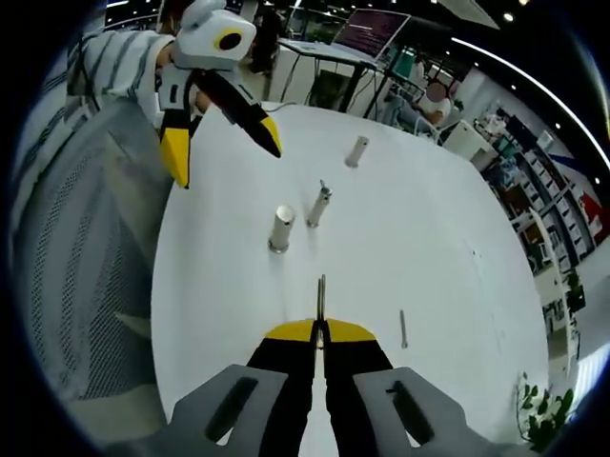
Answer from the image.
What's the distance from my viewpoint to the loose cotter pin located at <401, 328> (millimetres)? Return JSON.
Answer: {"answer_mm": 224}
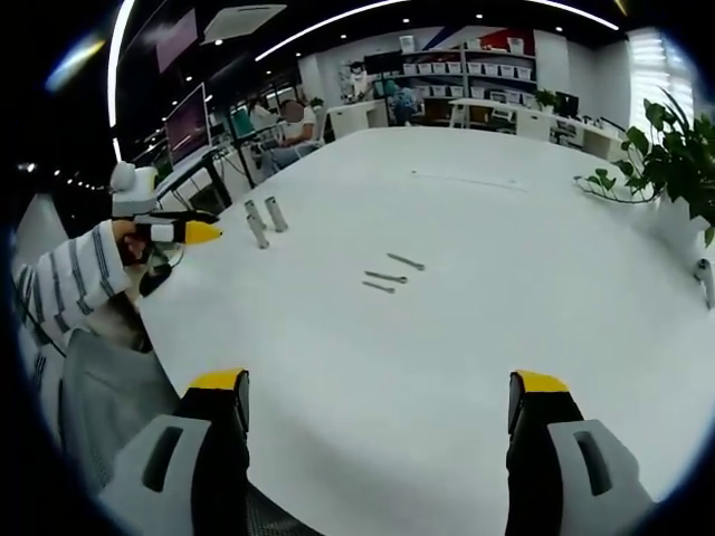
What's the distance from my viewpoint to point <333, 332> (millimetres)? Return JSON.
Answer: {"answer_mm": 233}
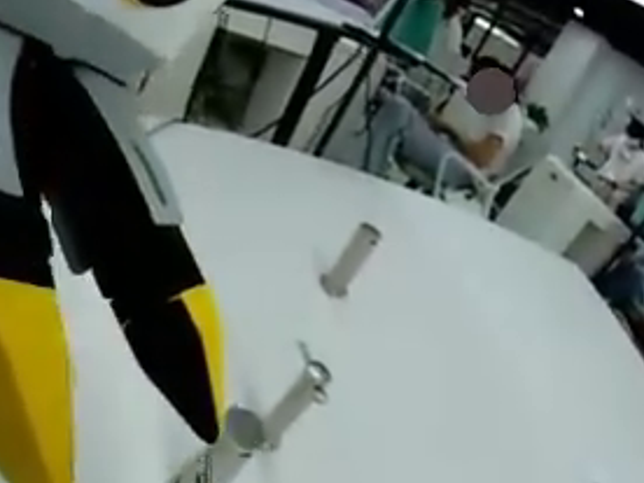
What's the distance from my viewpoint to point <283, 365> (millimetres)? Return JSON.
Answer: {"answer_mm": 313}
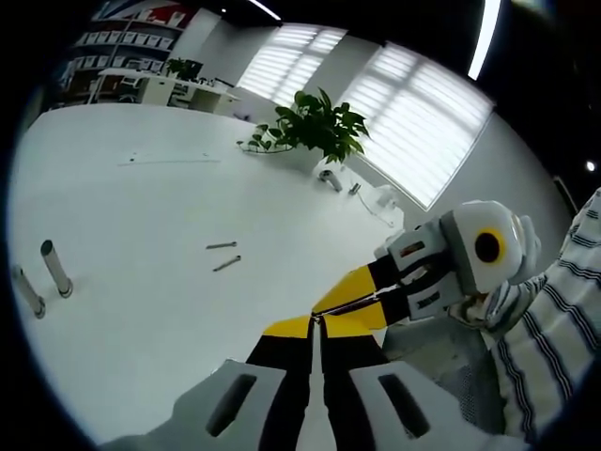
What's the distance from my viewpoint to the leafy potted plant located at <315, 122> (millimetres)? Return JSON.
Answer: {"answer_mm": 696}
